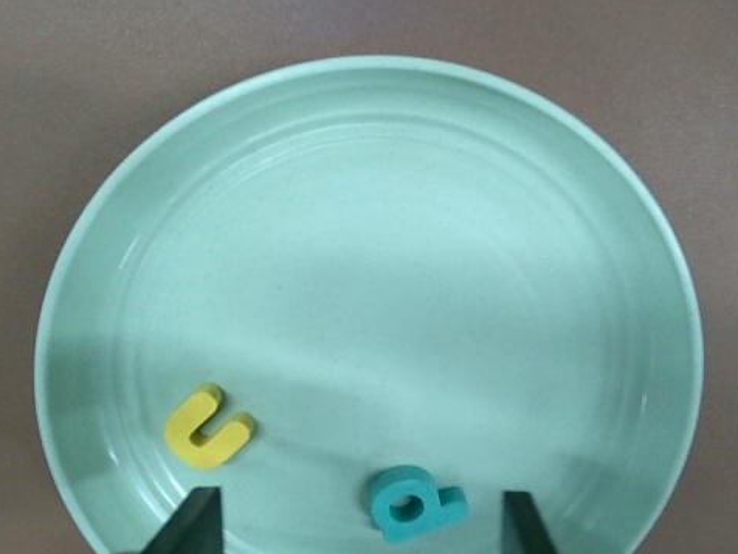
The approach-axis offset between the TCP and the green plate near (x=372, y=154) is 2.8 cm.
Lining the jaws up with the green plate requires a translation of 0.1 cm to the right and 10.0 cm up.
